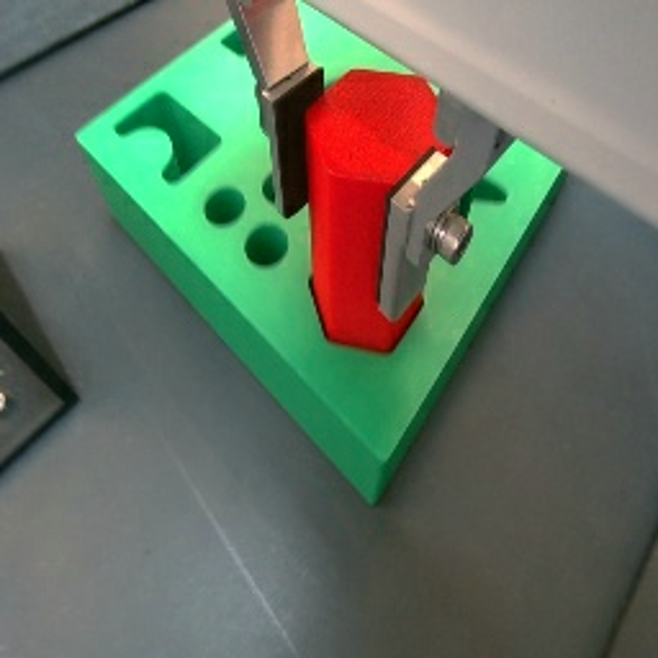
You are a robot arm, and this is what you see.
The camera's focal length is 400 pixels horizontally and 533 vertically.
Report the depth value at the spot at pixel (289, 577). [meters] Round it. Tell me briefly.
Estimated at 0.18 m.
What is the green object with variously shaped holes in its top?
A block with shaped slots
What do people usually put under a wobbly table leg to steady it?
Folded paper or cardboard
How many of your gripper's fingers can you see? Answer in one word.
Two
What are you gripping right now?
A red hexagonal peg
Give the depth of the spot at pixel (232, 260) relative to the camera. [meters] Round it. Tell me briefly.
Depth: 0.19 m.
